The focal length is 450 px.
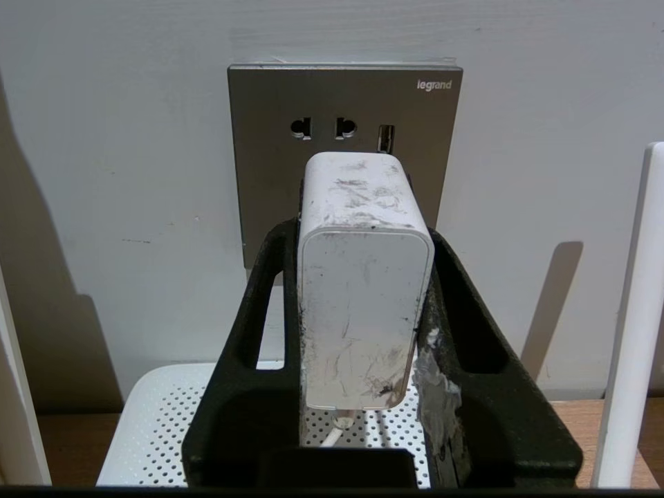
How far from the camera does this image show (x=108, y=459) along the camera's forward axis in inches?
7.70

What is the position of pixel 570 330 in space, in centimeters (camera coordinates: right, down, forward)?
(12.7, 4.4, 24.2)

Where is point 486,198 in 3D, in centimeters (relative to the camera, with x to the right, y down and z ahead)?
(6.8, -2.2, 20.1)

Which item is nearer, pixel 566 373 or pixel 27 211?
pixel 27 211

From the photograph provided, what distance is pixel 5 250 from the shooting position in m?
0.198

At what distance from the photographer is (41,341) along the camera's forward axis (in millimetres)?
224

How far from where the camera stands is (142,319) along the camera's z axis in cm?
22.1

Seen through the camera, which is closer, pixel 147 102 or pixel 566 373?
pixel 147 102

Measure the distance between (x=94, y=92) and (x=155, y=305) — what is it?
0.330 ft

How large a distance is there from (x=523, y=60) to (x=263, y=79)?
3.88 inches

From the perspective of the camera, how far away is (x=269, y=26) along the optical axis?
0.162 m

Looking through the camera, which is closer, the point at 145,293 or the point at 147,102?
the point at 147,102

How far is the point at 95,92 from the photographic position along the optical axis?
168 mm

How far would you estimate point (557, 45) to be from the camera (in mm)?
172

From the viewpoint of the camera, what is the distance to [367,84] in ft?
0.543

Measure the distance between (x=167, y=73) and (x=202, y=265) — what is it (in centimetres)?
8.4

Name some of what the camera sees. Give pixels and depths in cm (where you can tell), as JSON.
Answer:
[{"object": "grey wall socket", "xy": [265, 153], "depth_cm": 17.6}, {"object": "white router", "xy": [162, 422], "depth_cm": 20.9}, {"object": "white adapter", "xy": [364, 290]}]

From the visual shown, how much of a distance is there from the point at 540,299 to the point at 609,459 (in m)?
0.081
